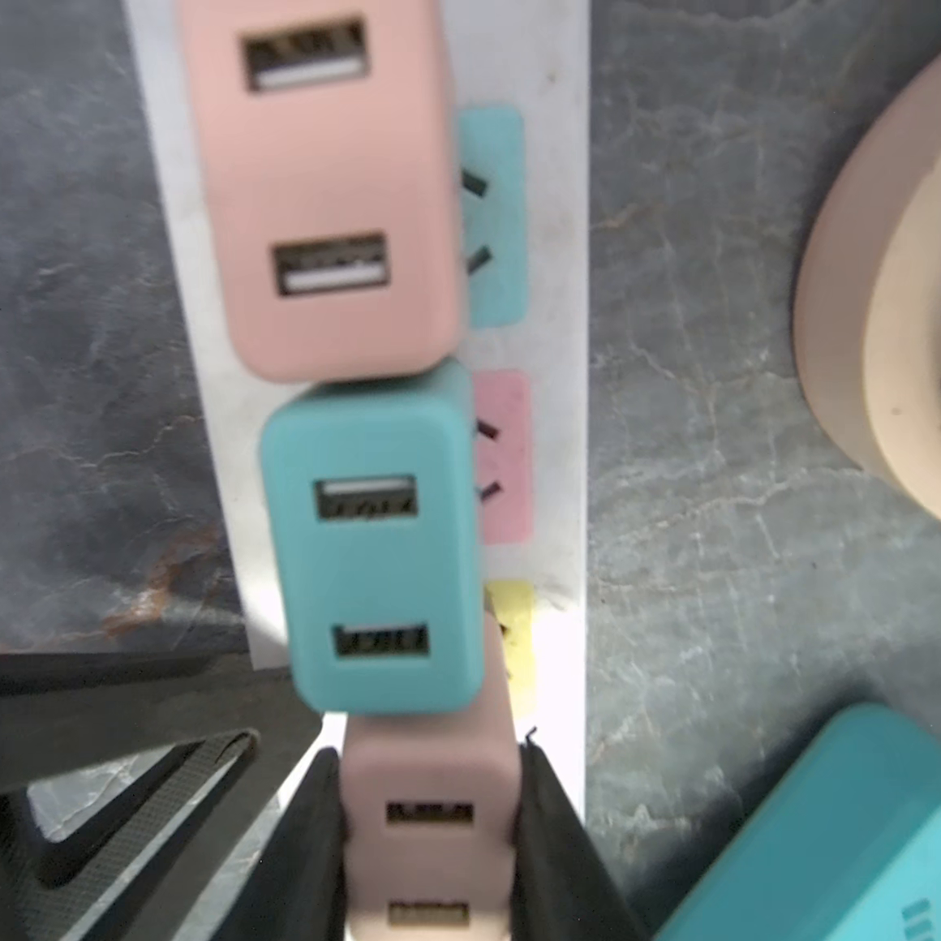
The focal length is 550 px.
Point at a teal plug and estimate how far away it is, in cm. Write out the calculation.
Location: (365, 448)
Endpoints: (365, 382), (382, 713)
Apparent size = √((382 - 365)² + (713 - 382)²) = 331 px
True size ≈ 4.2 cm
Depth = focal length × true size / apparent size = 550 × 4.2 / 331 = 7.0 cm
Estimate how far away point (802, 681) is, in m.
0.16
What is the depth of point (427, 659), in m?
0.07
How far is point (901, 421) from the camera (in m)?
0.11
